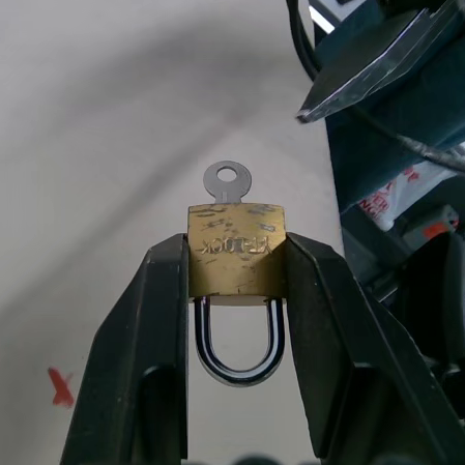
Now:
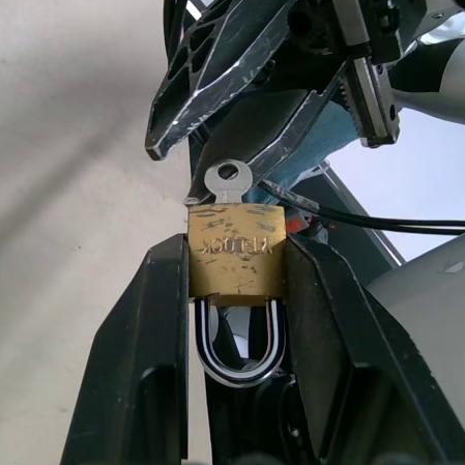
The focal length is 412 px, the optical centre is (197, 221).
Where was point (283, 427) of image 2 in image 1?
hidden
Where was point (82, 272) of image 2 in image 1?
hidden
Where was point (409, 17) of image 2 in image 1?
out of view
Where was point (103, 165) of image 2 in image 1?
[239, 142]
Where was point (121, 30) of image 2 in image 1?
[249, 25]
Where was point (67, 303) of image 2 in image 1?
hidden
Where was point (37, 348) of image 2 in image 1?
hidden
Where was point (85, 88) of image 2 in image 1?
[220, 76]
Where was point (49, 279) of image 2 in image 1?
hidden
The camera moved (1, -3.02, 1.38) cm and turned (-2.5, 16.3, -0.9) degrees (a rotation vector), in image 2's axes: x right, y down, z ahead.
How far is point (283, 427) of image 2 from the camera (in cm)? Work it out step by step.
In image 1: hidden, so can't triangulate
Estimated depth ≈ 27.4 cm
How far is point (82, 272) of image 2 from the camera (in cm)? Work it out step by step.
In image 1: hidden, so can't triangulate
Estimated depth ≈ 21.6 cm
